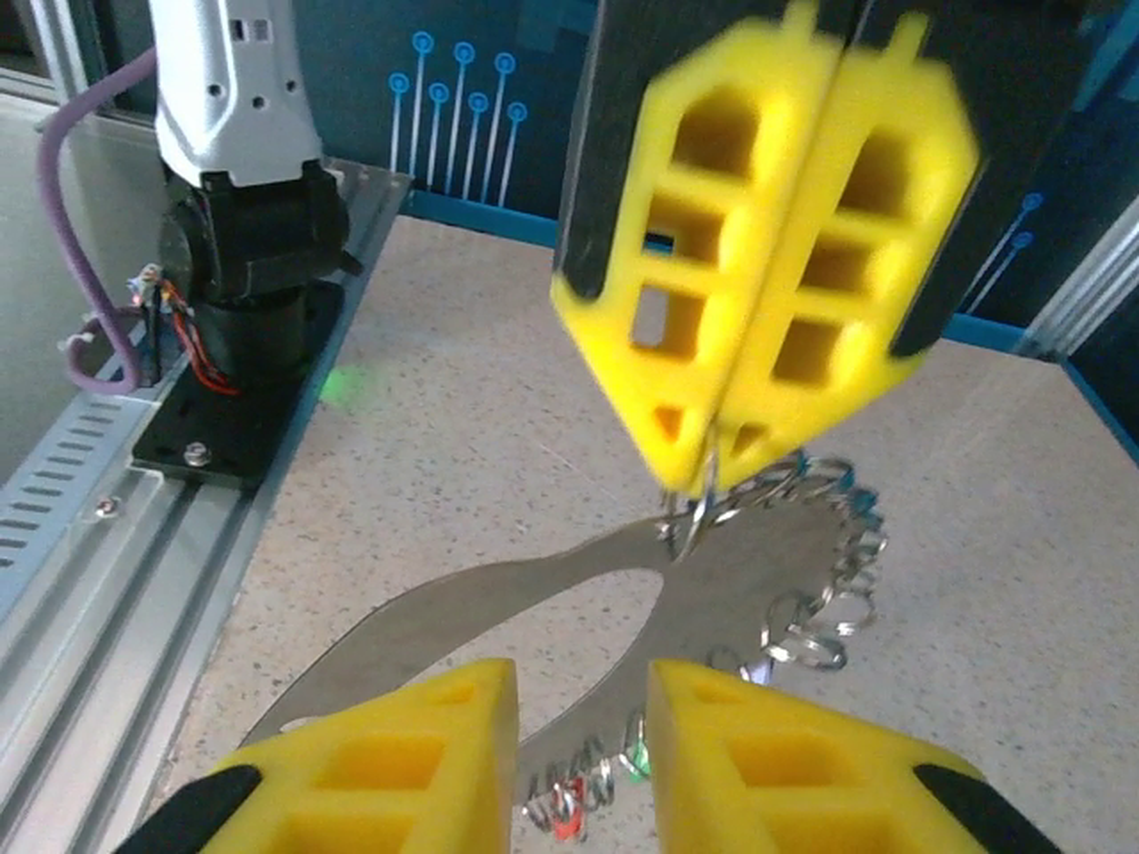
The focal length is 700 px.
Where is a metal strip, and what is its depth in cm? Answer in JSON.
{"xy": [109, 636], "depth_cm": 31.7}
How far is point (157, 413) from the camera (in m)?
0.401
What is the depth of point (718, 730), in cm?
7.0
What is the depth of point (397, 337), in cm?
51.6
